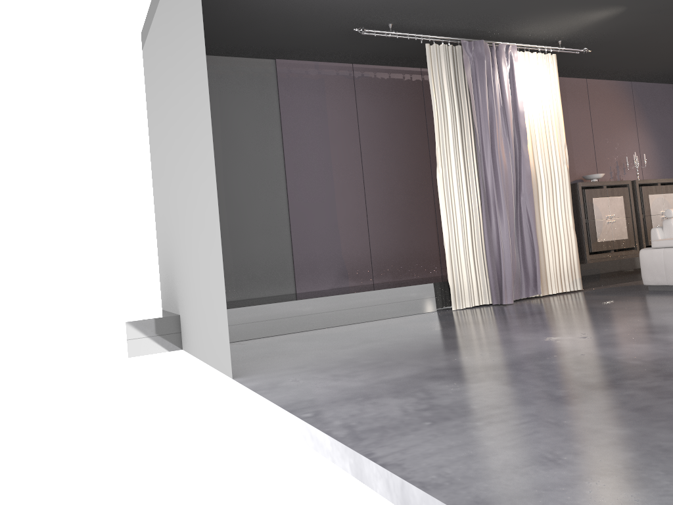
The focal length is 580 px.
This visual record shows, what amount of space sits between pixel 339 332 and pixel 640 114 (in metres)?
6.89

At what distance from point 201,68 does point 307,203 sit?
10.2ft

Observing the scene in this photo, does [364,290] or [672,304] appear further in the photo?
[364,290]

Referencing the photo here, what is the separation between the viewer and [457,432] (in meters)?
2.15

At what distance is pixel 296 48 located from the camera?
6455mm

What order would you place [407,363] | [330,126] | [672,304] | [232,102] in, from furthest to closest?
[330,126], [232,102], [672,304], [407,363]

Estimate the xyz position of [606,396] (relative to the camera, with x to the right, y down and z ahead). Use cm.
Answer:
(113, 72, 243)

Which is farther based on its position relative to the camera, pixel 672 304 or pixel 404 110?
pixel 404 110

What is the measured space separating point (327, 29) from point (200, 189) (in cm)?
277

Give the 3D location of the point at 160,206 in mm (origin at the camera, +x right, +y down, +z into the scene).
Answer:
(-1698, -163, 5622)

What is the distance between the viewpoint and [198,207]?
4.10m

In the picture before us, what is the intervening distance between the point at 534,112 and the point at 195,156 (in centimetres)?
433

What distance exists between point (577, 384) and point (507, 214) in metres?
3.70

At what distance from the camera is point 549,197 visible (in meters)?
6.78

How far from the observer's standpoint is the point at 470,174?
6.33 meters

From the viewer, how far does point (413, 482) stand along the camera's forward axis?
1729 millimetres

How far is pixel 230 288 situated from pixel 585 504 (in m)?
5.11

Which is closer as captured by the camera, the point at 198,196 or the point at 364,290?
the point at 198,196

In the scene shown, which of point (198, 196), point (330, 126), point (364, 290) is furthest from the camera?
point (330, 126)

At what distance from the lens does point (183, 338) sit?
4.97 m

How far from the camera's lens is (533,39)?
22.6 feet

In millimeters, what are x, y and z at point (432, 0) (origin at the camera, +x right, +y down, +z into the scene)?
(913, -2111, 5520)

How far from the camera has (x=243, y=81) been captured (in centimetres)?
655
